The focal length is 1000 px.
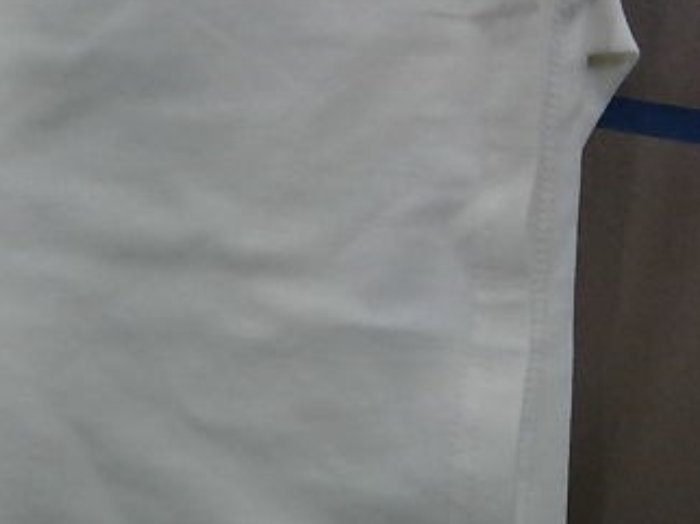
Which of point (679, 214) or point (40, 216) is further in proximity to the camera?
point (40, 216)

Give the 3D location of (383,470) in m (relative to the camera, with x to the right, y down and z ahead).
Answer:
(0.010, 0.062, 0.296)

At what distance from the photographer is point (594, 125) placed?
289 millimetres

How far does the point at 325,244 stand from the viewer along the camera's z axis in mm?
295

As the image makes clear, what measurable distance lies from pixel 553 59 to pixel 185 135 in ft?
0.360

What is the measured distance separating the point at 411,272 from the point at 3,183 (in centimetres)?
12.5

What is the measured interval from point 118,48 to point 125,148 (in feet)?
0.097

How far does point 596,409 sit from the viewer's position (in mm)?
292

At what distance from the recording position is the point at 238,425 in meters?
0.302

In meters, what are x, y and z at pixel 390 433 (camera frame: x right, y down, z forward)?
(0.012, 0.051, 0.295)

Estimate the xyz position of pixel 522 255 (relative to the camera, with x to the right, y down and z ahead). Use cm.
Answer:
(5.0, -0.2, 29.0)

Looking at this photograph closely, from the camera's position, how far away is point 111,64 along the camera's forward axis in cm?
30.3

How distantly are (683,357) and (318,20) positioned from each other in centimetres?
14.5

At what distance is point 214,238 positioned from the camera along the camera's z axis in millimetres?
301

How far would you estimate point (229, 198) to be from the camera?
11.80 inches

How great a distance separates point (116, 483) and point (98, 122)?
10.8 cm

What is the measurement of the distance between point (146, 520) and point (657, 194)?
0.181 metres

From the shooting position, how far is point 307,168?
0.295 metres

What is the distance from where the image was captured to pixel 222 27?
29.8 cm
